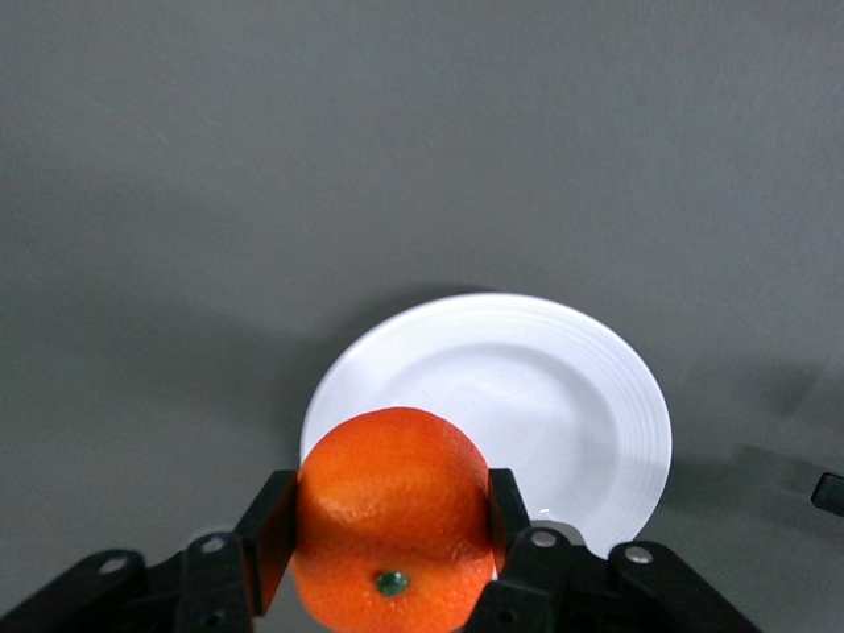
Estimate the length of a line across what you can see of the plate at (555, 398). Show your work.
True size ≈ 21.4 cm
Edge pixels: (343, 353), (671, 459)
Size in pixels = sqrt((671 - 343)^2 + (459 - 353)^2) = 345 px
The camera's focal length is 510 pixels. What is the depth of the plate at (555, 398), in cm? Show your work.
Distance = focal length * true size / size in pixels = 510 * 21.4 / 345 = 31.6 cm
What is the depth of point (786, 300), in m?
0.31
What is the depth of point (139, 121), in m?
0.28
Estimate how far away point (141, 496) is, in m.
0.36
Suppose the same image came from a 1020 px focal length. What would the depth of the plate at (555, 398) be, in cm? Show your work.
Distance = focal length * true size / size in pixels = 1020 * 21.4 / 345 = 63.3 cm
